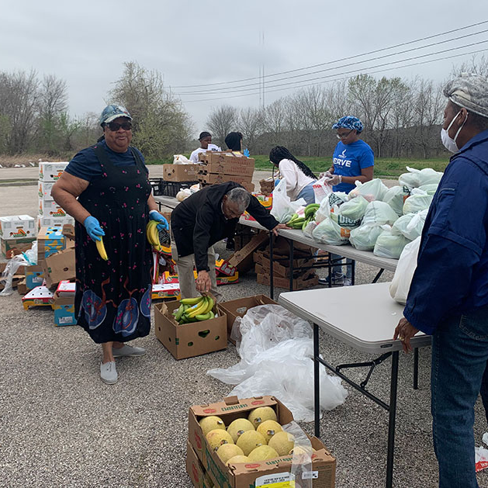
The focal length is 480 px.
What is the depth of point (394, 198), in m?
4.250
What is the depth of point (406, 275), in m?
2.561
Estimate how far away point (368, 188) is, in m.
4.551
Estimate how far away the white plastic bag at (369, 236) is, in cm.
385.8
